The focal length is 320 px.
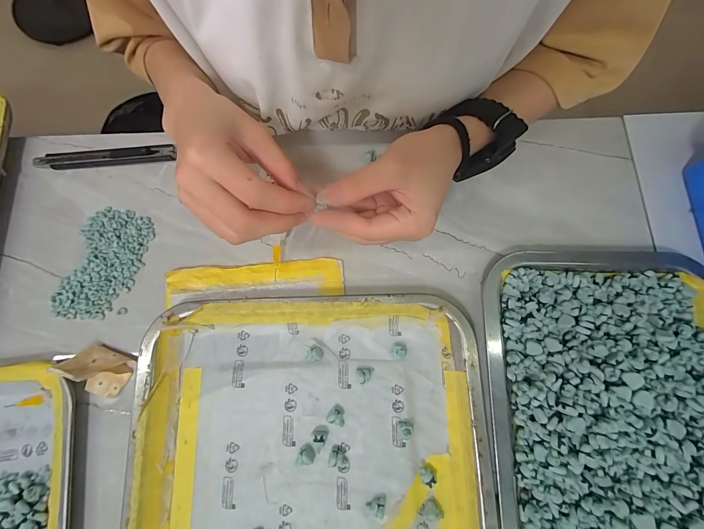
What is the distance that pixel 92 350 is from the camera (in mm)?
267

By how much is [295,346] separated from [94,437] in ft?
0.603

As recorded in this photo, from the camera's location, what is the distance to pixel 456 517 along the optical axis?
0.804 feet

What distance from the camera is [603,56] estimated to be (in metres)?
0.256

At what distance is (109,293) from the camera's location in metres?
0.284

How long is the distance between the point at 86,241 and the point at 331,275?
0.227 meters

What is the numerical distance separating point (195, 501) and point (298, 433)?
0.093 metres

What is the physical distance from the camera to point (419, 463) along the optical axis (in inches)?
10.02

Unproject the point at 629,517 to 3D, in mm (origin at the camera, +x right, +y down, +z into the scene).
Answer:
(185, 168, 212)

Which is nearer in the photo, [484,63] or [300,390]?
[484,63]

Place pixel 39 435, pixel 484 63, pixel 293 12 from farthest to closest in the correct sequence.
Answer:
pixel 39 435 > pixel 484 63 > pixel 293 12

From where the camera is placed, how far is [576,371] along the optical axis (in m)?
0.238

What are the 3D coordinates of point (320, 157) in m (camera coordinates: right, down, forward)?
(-0.032, -0.107, 0.319)

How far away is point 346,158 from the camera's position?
0.320 meters

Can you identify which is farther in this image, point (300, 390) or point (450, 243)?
point (450, 243)

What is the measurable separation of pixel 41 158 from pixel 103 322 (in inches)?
6.96

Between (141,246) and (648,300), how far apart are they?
17.25 inches

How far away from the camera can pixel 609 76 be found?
0.880 ft

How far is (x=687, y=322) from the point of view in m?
0.251

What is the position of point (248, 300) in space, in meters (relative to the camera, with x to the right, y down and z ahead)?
(-0.084, 0.029, 0.260)

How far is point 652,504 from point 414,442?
0.159m

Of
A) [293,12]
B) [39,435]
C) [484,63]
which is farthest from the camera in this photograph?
[39,435]

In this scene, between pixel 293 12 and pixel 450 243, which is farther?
pixel 450 243
